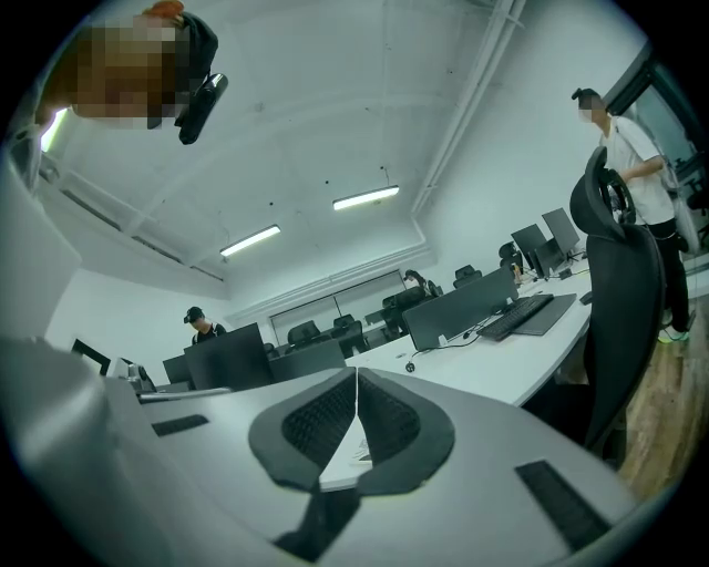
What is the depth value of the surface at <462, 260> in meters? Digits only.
3.00
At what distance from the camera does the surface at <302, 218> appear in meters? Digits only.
3.34
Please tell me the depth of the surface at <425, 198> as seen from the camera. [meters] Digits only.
3.21
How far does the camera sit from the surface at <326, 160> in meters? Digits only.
2.29
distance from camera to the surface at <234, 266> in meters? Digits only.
3.72
